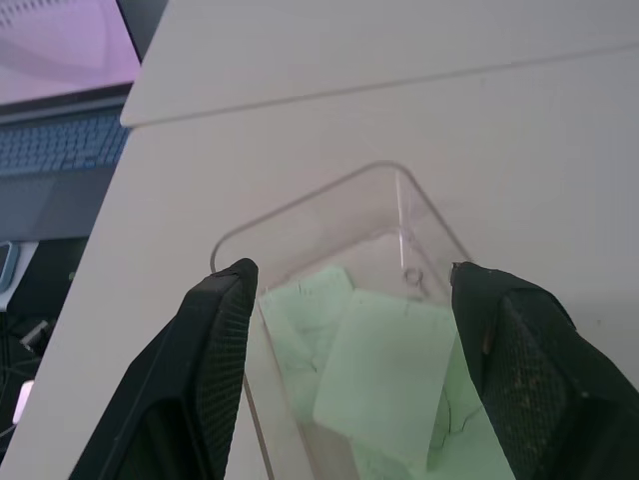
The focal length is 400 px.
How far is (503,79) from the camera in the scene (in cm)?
27.5

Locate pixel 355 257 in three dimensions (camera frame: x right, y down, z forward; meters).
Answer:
(0.021, 0.010, 0.233)

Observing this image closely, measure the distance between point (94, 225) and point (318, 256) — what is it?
0.711ft

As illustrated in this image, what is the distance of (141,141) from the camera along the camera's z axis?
35.5 cm

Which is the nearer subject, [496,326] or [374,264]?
[496,326]

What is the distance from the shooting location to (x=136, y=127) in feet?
1.250

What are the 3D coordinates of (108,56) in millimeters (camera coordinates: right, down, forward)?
(-289, -252, 527)

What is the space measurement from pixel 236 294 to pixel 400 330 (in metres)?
0.122

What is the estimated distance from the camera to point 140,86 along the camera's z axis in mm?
426

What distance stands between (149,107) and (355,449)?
0.362 metres

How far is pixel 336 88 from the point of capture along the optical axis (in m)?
0.314

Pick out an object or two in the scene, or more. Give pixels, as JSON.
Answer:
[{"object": "pale green note", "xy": [384, 371]}]

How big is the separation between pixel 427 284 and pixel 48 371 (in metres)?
0.257

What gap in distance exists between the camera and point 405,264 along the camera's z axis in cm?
22.5

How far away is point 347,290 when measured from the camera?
0.212 m

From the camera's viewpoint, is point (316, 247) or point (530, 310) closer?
point (530, 310)

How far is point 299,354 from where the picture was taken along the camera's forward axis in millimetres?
204

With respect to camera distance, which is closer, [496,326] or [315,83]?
[496,326]
